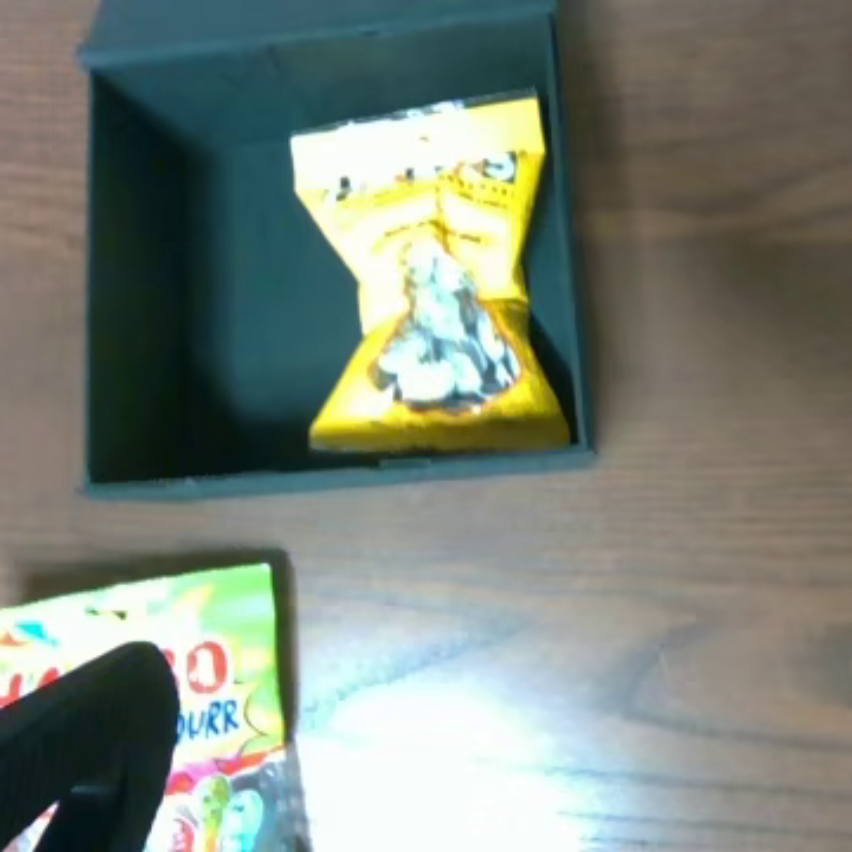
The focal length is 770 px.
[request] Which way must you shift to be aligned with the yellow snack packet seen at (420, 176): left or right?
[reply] I'm going with left.
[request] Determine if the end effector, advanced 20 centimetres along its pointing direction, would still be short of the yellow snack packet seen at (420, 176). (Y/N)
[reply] Y
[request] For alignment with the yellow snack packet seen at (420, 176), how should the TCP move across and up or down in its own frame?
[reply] It's 5.4 centimetres to the left and 3.0 centimetres up.
